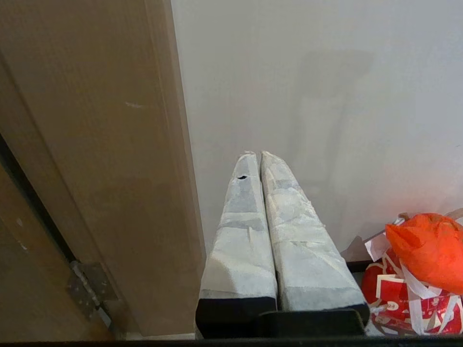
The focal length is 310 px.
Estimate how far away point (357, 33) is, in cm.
52.4
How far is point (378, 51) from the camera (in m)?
0.545
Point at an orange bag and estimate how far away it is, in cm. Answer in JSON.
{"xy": [435, 246], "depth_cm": 68.4}
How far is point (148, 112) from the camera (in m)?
0.416
